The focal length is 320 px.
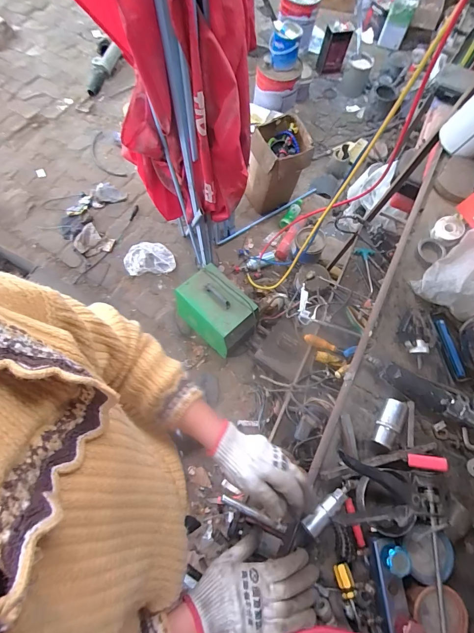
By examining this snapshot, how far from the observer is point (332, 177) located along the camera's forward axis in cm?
196.0

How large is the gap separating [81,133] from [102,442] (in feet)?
6.864

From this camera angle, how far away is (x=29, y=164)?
178.0 cm

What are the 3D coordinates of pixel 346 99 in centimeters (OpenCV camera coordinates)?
(75.6, -150.0, 228.1)

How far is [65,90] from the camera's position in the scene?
192.7cm

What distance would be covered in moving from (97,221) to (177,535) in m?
1.722

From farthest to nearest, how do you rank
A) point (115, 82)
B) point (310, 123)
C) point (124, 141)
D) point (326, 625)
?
point (310, 123)
point (115, 82)
point (124, 141)
point (326, 625)

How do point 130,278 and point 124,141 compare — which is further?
point 130,278

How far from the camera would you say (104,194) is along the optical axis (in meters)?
1.796

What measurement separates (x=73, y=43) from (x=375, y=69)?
77.62 inches

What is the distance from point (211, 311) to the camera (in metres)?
1.357

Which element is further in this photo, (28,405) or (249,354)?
(249,354)

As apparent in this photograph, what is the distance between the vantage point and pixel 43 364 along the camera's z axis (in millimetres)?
220

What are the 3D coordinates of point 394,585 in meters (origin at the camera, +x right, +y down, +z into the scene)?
(0.227, 0.388, 0.452)

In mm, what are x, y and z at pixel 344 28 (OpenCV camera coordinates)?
(684, -1825, 2107)

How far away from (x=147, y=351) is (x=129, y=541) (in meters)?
0.234

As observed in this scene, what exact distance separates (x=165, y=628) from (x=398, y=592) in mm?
325

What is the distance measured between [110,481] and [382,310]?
1.840ft

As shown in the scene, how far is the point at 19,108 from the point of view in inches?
74.39

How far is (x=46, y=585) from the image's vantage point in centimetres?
21.7

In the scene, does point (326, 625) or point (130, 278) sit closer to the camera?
point (326, 625)

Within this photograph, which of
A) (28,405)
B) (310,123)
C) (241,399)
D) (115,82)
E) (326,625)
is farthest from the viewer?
(310,123)

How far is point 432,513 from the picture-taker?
472mm
